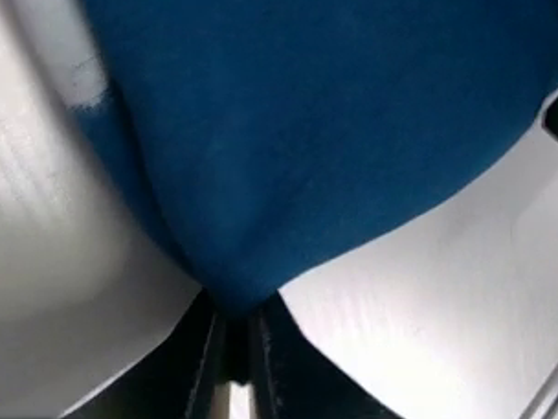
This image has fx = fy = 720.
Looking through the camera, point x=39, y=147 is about 114 millimeters away.
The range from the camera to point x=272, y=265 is 132 millimeters.
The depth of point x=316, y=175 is 134 millimeters.
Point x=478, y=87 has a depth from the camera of 157 millimeters.
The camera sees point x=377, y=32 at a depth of 141 millimeters.
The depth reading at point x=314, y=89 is 133 millimeters.
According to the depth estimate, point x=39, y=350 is 122 millimeters from the camera.
